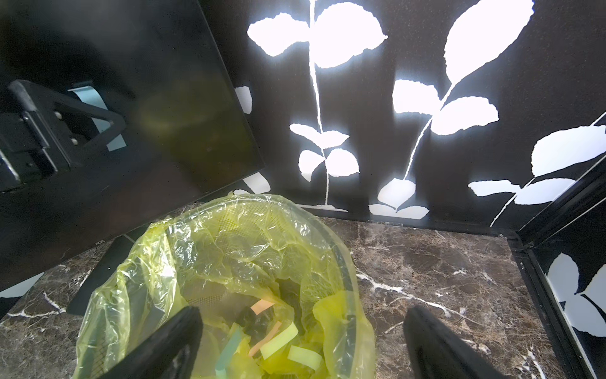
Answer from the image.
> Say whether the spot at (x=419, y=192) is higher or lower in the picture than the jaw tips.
higher
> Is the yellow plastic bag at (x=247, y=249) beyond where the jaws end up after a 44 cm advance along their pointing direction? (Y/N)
N
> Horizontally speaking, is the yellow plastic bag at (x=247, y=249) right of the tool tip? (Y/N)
N
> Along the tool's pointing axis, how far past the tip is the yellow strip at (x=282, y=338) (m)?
0.157
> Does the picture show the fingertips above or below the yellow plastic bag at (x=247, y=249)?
below
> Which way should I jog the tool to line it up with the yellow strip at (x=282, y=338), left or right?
left
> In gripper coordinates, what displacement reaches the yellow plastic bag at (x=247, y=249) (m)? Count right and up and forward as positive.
(-0.081, -0.123, 0.189)
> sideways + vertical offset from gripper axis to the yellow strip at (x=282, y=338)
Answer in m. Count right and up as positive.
(-0.031, -0.274)
